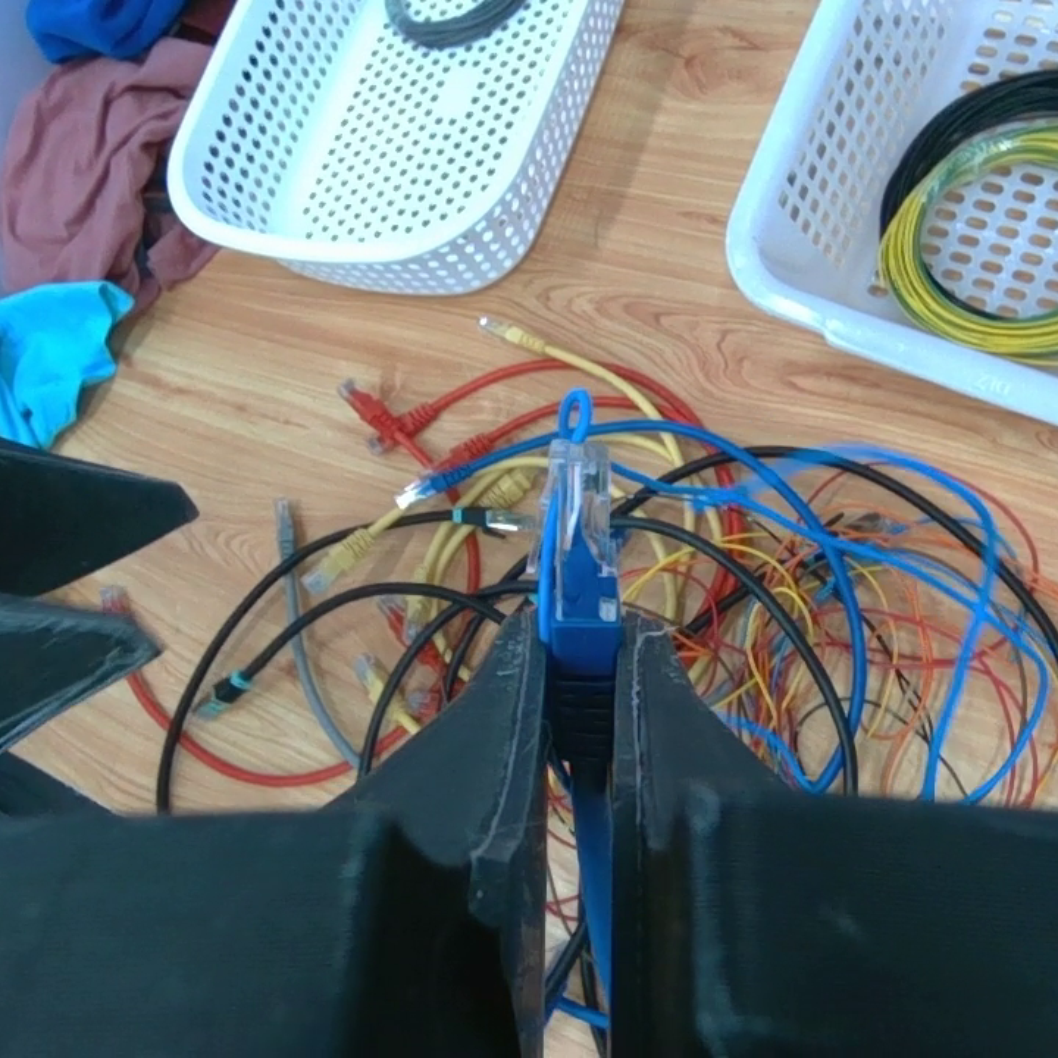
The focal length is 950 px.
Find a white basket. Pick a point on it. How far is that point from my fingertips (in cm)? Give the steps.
Where the fingertips would meet: at (571, 635), depth ~ 14.9 cm
White basket: at (369, 152), depth ~ 63.8 cm
Forward = object depth - fingertip depth = 63.8 - 14.9 = 48.9 cm
Right of the fingertips ~ -13.9 cm
Down from the fingertips ~ -27.0 cm
Distance = sqrt(forward**2 + right**2 + down**2) = sqrt(48.9**2 + (-13.9)**2 + (-27.0)**2) = 57.6 cm
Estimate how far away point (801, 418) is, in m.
0.493
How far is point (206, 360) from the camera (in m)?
0.629
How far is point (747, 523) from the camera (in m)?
0.479
